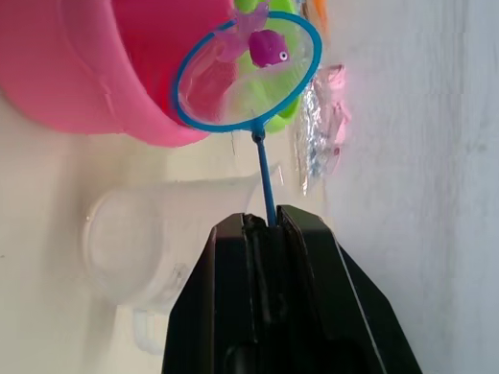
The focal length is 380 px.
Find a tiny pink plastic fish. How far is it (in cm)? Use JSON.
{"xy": [265, 43], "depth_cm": 16.2}
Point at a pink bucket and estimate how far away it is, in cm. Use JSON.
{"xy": [83, 48], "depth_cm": 12.9}
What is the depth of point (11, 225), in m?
0.18
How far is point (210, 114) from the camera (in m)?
0.15
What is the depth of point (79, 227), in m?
0.21
